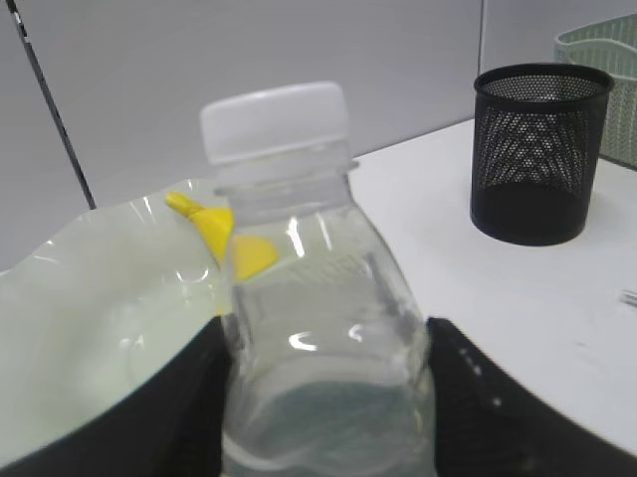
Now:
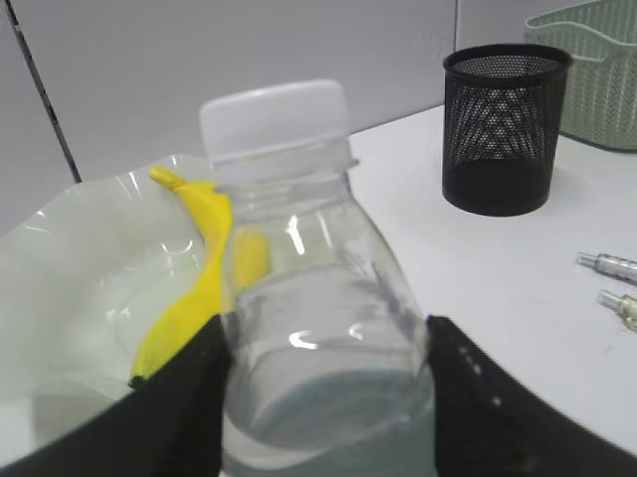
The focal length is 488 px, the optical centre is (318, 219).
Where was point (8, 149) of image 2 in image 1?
[22, 173]
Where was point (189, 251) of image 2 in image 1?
[205, 280]
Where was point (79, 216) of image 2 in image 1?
[91, 243]
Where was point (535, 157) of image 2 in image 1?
[572, 182]
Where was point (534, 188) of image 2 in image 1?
[571, 216]
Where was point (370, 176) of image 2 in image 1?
[393, 199]
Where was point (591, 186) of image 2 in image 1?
[631, 212]
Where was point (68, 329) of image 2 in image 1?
[77, 365]
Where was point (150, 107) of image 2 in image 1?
[167, 129]
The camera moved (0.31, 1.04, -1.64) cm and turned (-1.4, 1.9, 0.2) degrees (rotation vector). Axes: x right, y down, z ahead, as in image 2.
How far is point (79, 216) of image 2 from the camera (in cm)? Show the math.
In image 1: (91, 243)
Lens distortion: small
Without the rotation = (91, 243) rotated by (1.4, -1.9, -0.2) degrees = (71, 232)
Disparity in y = 232 - 216 = 16 px
Pixels from centre = 232 - 219 = 13 px
Depth = (focal length * move down - pixels from centre * move ahead) / disparity = (488 * 1.04 - 13 * (-1.64)) / 16 = (507.52 - (-21.32)) / 16 = 528.84 / 16 = 33.1 cm
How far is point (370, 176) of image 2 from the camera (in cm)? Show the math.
In image 1: (393, 199)
Lens distortion: small
Without the rotation = (393, 199) rotated by (1.4, -1.9, -0.2) degrees = (377, 187)
Disparity in y = 187 - 176 = 11 px
Pixels from centre = 187 - 219 = -32 px
Depth = (focal length * move down - pixels from centre * move ahead) / disparity = (488 * 1.04 - (-32) * (-1.64)) / 11 = (507.52 - 52.48) / 11 = 455.04 / 11 = 41.4 cm
